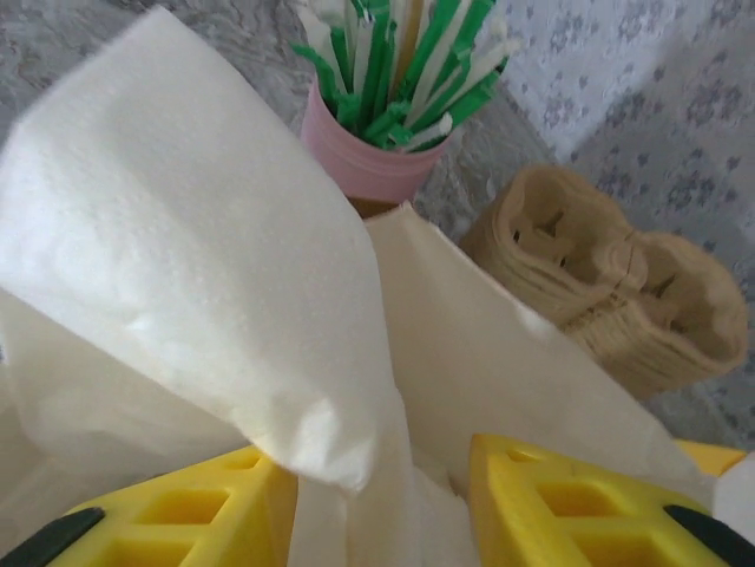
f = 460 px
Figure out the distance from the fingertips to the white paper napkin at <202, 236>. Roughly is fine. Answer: Approximately 2 in.
